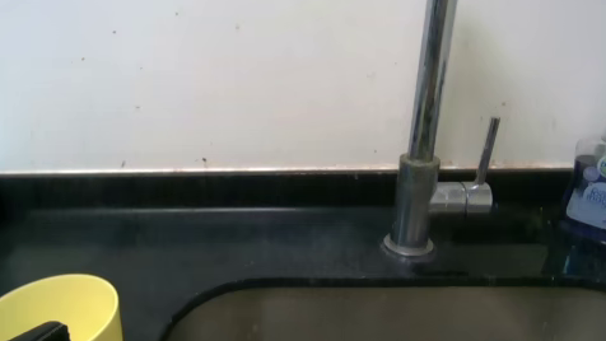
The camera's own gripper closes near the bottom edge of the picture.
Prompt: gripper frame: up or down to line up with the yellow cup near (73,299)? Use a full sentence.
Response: For pointing at the yellow cup near (73,299), the required vertical shift in the gripper's own frame is down.

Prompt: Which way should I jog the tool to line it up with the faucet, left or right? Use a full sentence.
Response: The lateral correction needed for the faucet is to the right.

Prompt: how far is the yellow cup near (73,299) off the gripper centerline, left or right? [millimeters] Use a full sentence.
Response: For the fingers to line up with the yellow cup near (73,299), the hand should shift 131mm to the left.

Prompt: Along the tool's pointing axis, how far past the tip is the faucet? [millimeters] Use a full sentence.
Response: The faucet lies ahead of the gripper tips, along the gripper axis, by 300mm.

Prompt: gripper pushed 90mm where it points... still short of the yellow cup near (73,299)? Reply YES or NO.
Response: YES.

